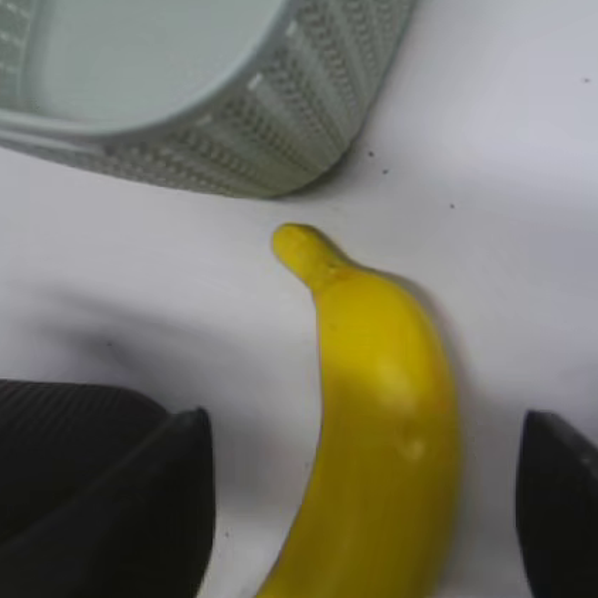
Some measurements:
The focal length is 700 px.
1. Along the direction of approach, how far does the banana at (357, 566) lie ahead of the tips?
2.7 centimeters
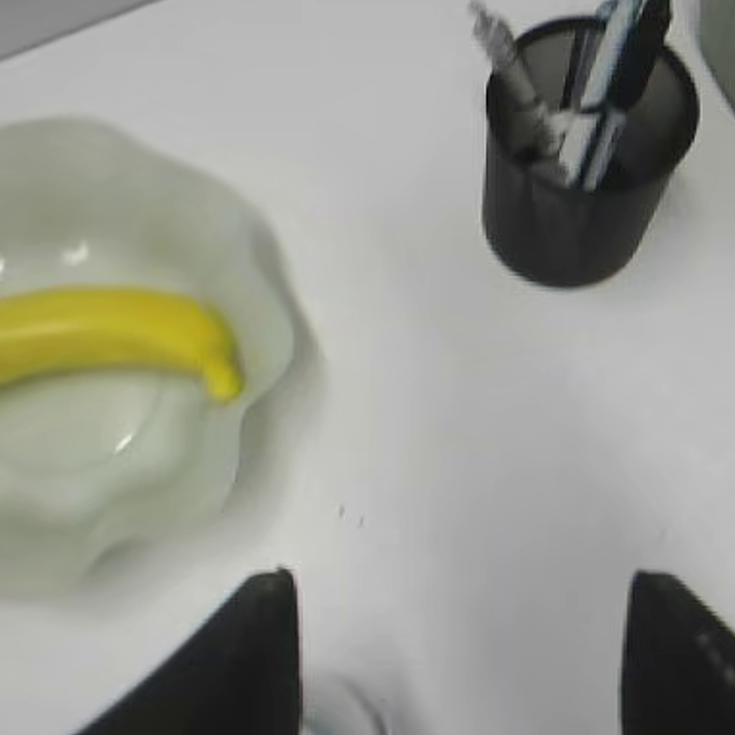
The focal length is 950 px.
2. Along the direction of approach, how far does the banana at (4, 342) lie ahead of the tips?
27.8 centimeters
